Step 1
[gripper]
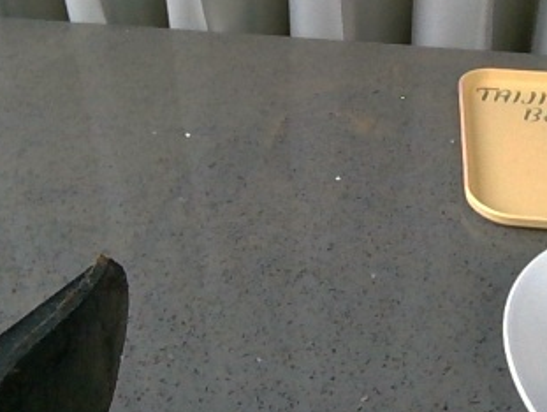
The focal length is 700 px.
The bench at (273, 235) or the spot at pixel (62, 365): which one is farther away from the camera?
bench at (273, 235)

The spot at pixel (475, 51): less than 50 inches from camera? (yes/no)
yes

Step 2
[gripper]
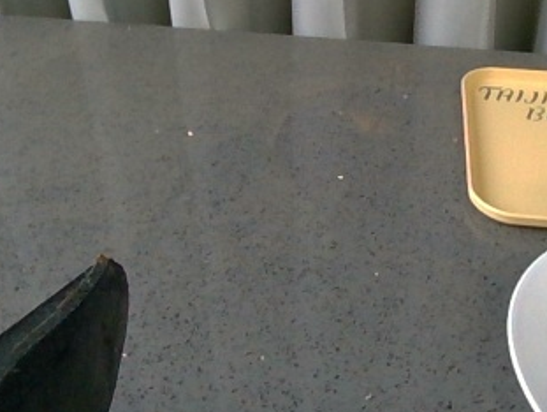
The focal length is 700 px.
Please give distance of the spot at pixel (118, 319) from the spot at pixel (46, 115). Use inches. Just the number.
22.4

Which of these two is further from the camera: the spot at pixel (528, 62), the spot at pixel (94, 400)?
spot at pixel (528, 62)

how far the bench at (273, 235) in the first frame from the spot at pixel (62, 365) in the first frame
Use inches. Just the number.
15.9

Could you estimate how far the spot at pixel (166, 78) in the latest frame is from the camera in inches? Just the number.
26.9

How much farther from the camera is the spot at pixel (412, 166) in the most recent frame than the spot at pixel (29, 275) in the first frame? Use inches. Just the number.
3.1

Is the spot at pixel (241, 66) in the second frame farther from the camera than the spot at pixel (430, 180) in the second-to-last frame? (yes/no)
yes

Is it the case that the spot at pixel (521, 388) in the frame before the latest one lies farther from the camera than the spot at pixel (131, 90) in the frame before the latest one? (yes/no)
no

